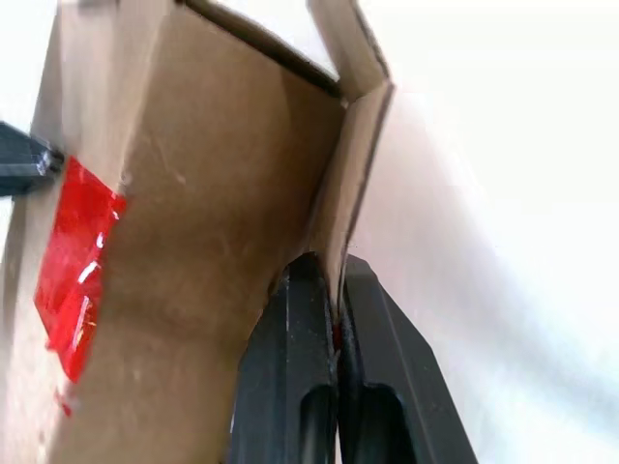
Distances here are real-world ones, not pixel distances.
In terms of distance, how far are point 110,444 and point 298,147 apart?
0.276 feet

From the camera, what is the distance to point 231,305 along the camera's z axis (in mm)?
96

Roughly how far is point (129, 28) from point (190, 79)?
0.73 inches

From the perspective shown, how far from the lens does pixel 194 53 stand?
0.08 meters

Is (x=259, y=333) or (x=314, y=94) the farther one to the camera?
(x=314, y=94)

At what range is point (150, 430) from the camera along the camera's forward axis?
0.305 feet

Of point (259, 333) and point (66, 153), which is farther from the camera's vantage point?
point (66, 153)

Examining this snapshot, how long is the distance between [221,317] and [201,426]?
31mm

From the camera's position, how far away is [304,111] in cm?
9.1

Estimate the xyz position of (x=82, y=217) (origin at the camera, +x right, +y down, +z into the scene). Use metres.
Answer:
(-0.051, -0.003, 0.087)

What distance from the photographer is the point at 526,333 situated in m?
0.09

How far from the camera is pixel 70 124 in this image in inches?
4.25

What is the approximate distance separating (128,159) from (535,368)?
4.05 inches

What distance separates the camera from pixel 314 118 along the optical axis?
92 millimetres

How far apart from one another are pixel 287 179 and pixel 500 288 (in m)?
0.06

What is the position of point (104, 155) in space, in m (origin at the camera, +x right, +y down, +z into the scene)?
(-0.043, -0.017, 0.083)

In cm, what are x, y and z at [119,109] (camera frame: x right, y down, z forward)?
(-3.9, -2.6, 8.0)

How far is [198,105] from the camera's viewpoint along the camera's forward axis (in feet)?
0.26

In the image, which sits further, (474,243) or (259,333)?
(474,243)

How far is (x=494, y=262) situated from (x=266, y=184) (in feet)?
0.20

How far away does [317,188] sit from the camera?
10.0 cm
